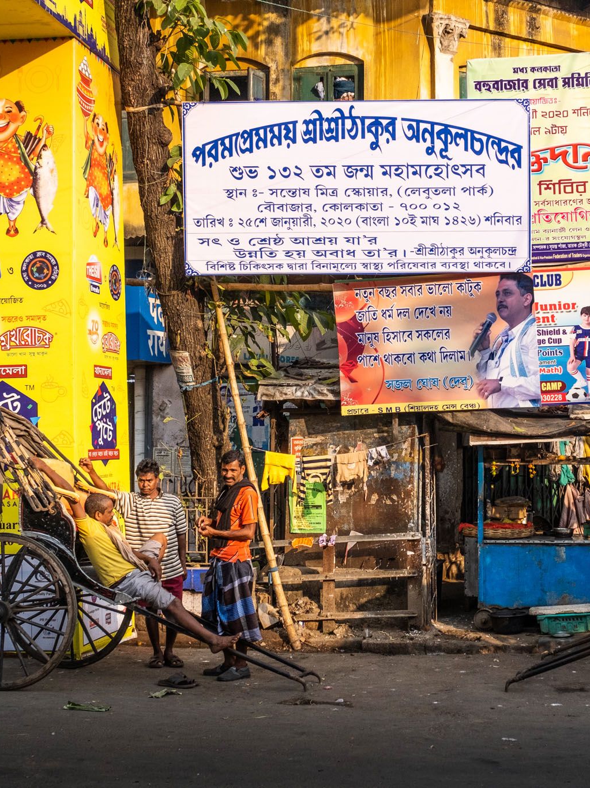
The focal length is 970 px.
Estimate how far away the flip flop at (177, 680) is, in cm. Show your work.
Endpoints: (157, 684), (197, 682)
Physical size ≈ 30.4 cm
Size in the image = √((197 - 157)² + (684 - 682)²) = 40 px
Depth = focal length × physical size / size in the image = 970 × 30.4 / 40 = 737.2 cm
